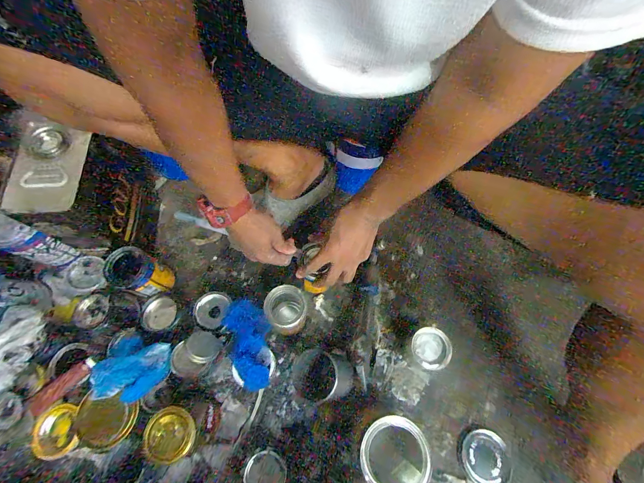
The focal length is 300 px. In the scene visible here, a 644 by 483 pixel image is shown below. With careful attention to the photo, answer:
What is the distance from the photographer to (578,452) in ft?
1.573

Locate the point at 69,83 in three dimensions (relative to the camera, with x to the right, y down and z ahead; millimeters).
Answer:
(-404, -252, 476)

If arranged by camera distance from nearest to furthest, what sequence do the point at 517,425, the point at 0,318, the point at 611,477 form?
the point at 611,477 → the point at 0,318 → the point at 517,425

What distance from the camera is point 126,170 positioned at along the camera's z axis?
20.97 inches

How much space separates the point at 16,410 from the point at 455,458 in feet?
2.454

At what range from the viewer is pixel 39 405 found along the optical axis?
47.5cm

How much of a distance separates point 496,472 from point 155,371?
623 mm

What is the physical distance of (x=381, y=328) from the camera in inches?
23.86

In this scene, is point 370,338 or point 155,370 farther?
point 370,338

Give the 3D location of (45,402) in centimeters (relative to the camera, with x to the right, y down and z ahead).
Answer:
(-44.6, 26.0, 47.7)

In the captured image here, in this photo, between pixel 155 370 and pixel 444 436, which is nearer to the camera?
pixel 155 370

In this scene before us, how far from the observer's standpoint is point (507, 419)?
1.875 ft

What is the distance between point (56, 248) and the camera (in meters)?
0.583

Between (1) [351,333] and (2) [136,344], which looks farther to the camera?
(1) [351,333]

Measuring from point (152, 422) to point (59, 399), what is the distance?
0.604 feet

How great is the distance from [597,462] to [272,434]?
52.6 cm

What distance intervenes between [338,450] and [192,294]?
394mm

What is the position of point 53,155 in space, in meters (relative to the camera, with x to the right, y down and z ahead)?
(-0.419, -0.133, 0.463)

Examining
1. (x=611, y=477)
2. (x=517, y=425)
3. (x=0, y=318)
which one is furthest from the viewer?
(x=517, y=425)

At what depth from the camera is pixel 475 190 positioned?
1.498 ft

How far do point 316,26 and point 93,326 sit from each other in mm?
605

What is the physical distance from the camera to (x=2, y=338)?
0.451 m

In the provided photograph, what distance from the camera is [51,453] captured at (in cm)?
45.4
